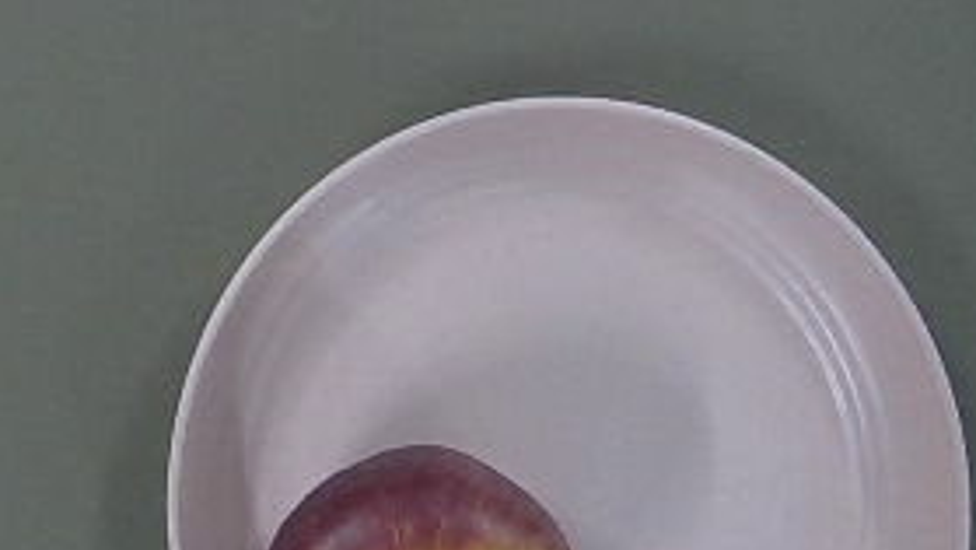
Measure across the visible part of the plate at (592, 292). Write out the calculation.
Actual span ≈ 20.1 cm
Edge pixels: (169, 509), (967, 509)
Apparent span = 967 − 169 = 798 px
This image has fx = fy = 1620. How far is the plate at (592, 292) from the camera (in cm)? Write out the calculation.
Depth = focal length × actual span ÷ apparent span = 1620 × 20.1 ÷ 798 = 40.8 cm
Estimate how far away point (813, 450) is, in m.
0.42
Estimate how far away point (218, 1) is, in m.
0.44
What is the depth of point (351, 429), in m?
0.42
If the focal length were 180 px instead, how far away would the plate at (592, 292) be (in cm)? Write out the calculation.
Depth = focal length × actual span ÷ apparent span = 180 × 20.1 ÷ 798 = 4.5 cm
